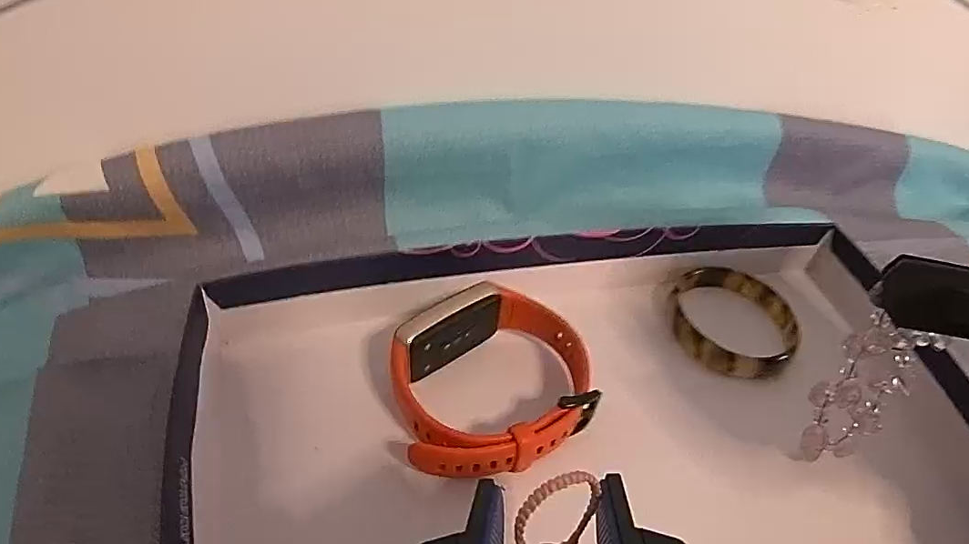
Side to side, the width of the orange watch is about 2.6 inches.
